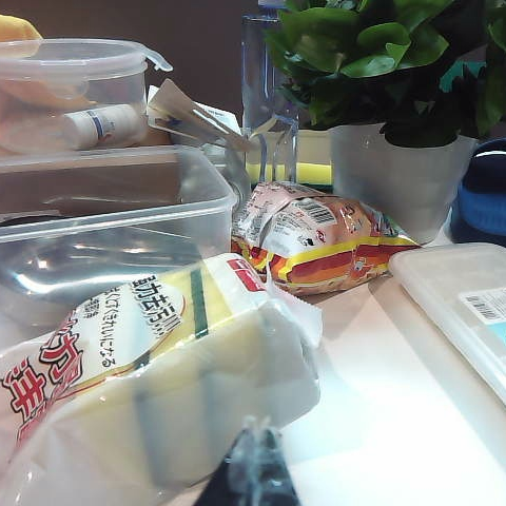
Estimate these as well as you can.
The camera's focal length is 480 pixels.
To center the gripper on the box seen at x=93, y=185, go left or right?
Left.
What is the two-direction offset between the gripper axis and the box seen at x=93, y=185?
Left 6.7 inches, down 1.4 inches.
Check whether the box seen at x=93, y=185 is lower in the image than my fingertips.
No.
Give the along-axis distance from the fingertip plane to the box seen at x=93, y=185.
13.0 inches.
